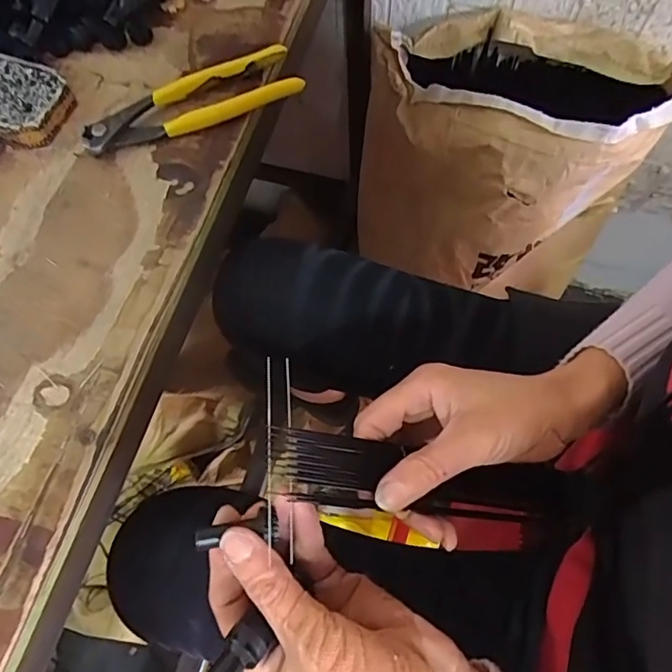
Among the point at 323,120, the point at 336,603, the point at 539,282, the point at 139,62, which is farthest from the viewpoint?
the point at 539,282

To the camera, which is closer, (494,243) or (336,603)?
(336,603)

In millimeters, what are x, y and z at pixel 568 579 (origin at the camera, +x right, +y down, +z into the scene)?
(155, 162, 354)

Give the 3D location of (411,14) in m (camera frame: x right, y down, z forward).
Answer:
(0.097, -0.412, 0.681)

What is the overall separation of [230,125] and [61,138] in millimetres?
129

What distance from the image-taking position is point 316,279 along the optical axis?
40.3cm

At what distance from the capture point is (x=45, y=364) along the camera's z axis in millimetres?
338

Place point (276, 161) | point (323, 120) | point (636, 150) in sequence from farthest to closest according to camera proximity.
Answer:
point (276, 161), point (323, 120), point (636, 150)

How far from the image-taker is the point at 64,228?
375 mm

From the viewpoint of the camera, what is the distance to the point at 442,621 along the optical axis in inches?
15.37

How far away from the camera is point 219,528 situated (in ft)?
0.810

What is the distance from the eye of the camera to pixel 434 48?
0.689m

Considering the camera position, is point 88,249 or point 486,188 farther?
point 486,188

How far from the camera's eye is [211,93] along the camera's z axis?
0.410 m

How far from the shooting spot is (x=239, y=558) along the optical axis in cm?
23.8

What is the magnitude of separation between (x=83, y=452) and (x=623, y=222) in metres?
0.937

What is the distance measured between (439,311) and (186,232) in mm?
203

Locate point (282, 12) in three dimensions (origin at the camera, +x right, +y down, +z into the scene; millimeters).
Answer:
(-44, -266, 437)

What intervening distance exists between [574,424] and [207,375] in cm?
71.8

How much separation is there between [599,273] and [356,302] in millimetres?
853

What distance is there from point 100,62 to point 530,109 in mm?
404

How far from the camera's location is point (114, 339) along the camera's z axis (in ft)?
1.119
